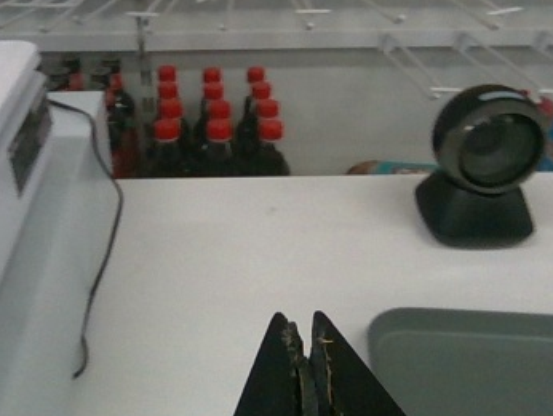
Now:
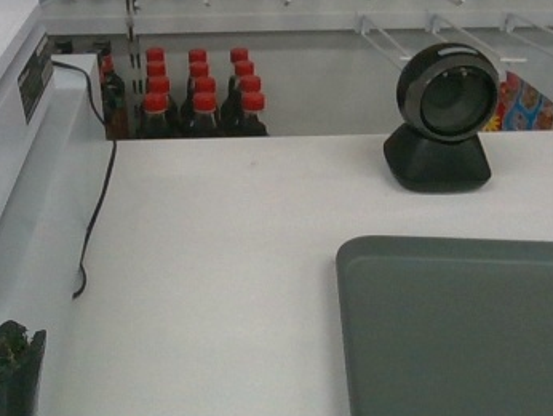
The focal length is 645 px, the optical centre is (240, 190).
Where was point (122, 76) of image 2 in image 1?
[132, 93]
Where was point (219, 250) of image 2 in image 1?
[236, 318]
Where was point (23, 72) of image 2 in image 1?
[15, 139]
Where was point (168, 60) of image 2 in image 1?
[181, 78]
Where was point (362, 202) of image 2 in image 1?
[392, 258]
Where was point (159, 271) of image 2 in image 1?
[168, 343]
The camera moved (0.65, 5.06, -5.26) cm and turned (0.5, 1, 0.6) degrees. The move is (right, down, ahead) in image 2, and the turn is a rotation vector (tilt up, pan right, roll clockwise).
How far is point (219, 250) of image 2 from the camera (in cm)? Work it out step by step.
In image 1: (236, 318)
Lens distortion: small
Corrected for the turn = (236, 318) rotated by (-0.5, -1, -0.6) degrees = (226, 324)
Shift in y = 324 - 250 = 74 px
Pixels from centre = 324 - 190 = 134 px
Depth = (focal length * move down - pixels from centre * move ahead) / shift = (645 * 5.06 - 134 * (-5.26)) / 74 = (3263.7 - (-704.84)) / 74 = 3968.54 / 74 = 53.6 cm
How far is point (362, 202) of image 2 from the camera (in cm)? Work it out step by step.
In image 1: (392, 258)
Lens distortion: small
Corrected for the turn = (392, 258) rotated by (-0.5, -1, -0.6) degrees = (381, 262)
Shift in y = 262 - 202 = 60 px
Pixels from centre = 262 - 190 = 72 px
Depth = (focal length * move down - pixels from centre * move ahead) / shift = (645 * 5.06 - 72 * (-5.26)) / 60 = (3263.7 - (-378.72)) / 60 = 3642.42 / 60 = 60.7 cm
